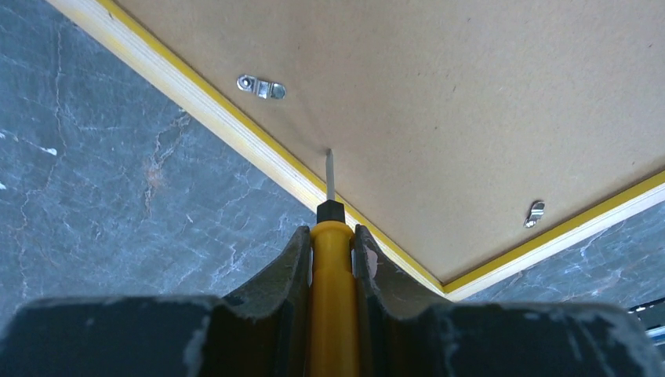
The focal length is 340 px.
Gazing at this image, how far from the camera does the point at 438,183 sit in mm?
207

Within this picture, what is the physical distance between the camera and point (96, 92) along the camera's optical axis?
0.575ft

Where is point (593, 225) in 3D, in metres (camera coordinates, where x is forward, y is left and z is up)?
(0.222, -0.169, -0.023)

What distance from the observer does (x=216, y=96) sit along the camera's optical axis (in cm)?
16.8

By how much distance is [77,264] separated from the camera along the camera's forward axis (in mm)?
252

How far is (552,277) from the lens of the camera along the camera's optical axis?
278 millimetres

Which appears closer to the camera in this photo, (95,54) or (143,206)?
(95,54)

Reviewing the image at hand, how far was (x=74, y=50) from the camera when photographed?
163mm

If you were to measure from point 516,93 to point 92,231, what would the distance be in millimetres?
279

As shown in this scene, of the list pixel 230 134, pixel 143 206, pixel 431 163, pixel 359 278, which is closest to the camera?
pixel 359 278

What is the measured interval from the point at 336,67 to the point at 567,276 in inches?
10.10

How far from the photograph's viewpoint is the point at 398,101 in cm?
17.6

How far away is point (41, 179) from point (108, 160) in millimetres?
47

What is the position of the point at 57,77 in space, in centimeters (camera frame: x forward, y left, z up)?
(17.0, 14.2, 5.7)

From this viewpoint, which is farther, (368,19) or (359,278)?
(368,19)

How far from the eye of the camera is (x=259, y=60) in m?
0.162

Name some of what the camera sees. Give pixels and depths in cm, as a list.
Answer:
- yellow-handled screwdriver (332,275): 11.2 cm

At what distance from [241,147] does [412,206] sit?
112 mm
